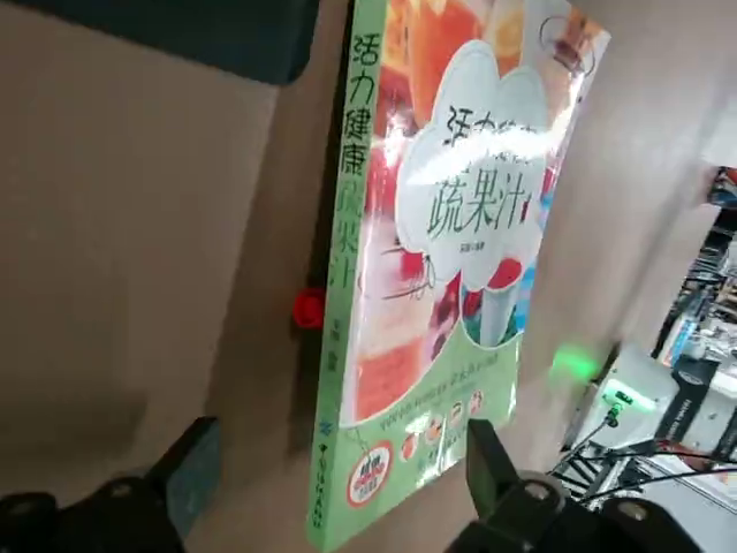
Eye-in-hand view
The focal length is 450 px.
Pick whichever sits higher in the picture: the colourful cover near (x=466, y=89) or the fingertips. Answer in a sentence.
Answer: The colourful cover near (x=466, y=89) is higher in the picture.
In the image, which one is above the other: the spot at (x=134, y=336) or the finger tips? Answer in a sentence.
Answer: The spot at (x=134, y=336) appears above the finger tips in the image.
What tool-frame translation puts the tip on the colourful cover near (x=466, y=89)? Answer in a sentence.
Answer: Travel 4.5 cm right, 12.3 cm up and 3.3 cm forward.
